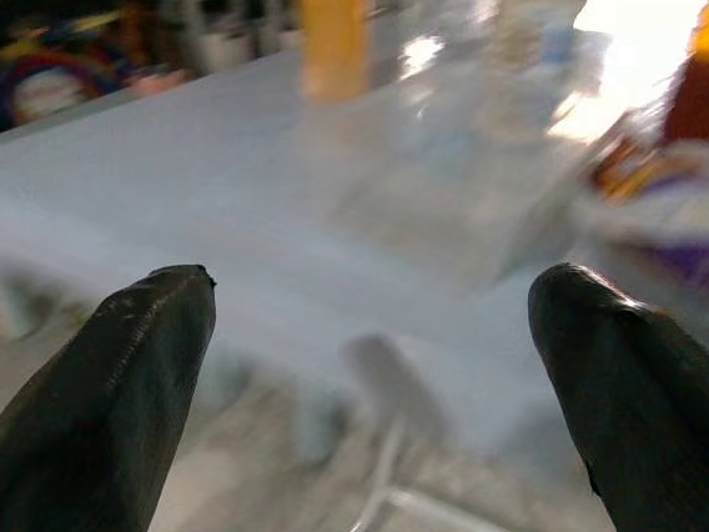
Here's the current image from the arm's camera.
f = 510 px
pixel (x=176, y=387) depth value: 8.0 centimetres.
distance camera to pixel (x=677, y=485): 6.4 centimetres.
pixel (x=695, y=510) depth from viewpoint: 6.2 centimetres.
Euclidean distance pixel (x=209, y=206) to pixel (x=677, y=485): 21.7 centimetres.
